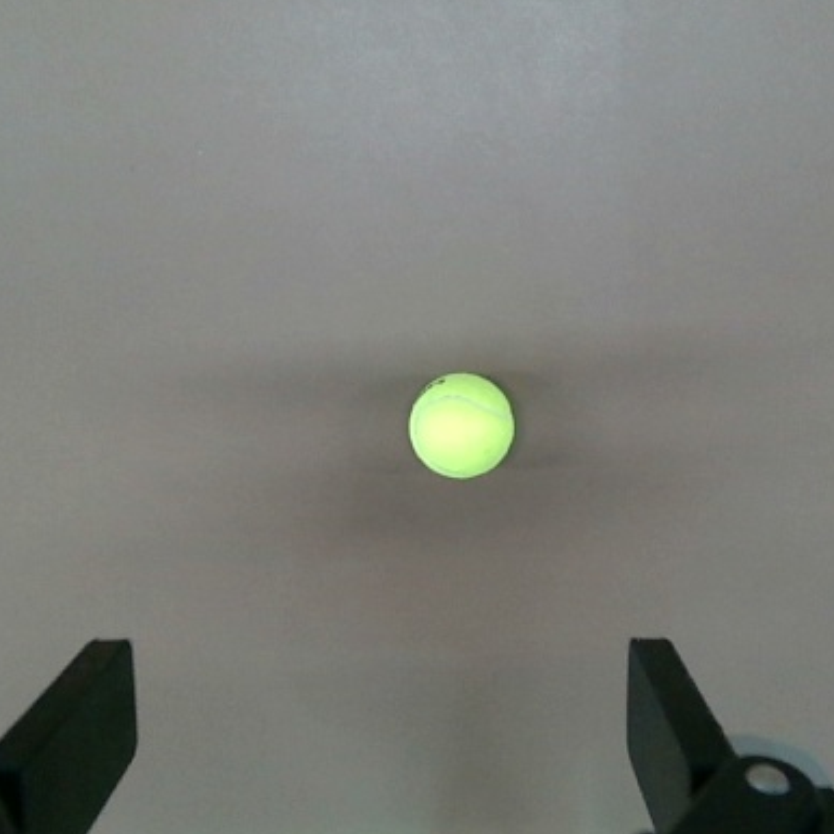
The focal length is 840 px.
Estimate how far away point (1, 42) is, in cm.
52.3
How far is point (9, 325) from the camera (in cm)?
56.3
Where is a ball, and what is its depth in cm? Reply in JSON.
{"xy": [461, 415], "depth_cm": 50.3}
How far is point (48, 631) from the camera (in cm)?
61.0
